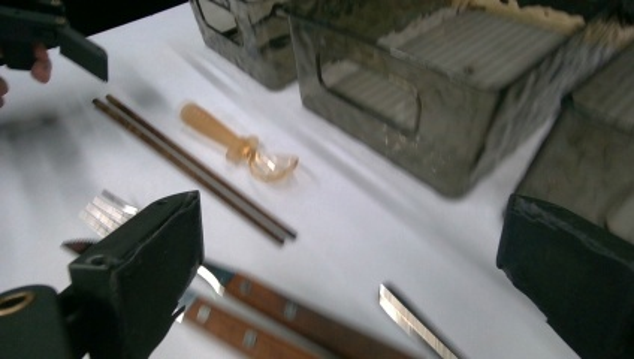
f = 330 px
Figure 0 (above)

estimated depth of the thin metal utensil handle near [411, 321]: 148 millimeters
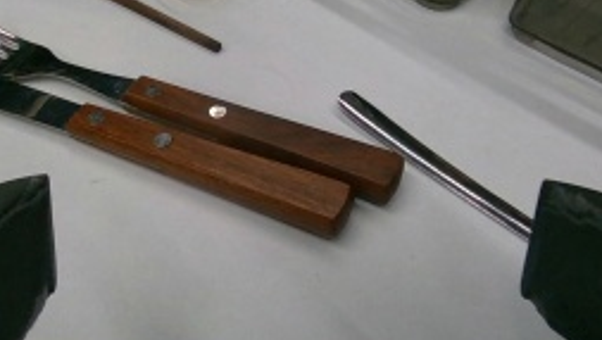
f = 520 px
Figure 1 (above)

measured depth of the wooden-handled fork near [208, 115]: 168 millimeters
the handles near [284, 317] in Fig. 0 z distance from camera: 146 millimeters
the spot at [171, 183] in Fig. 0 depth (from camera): 226 millimeters
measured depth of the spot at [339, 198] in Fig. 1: 147 millimeters
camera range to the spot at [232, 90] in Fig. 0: 300 millimeters
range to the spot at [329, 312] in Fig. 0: 156 millimeters
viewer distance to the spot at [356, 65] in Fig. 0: 202 millimeters
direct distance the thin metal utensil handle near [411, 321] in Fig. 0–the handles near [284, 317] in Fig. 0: 58 millimeters
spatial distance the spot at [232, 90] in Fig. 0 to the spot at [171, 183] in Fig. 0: 115 millimeters
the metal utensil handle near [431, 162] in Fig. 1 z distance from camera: 169 millimeters
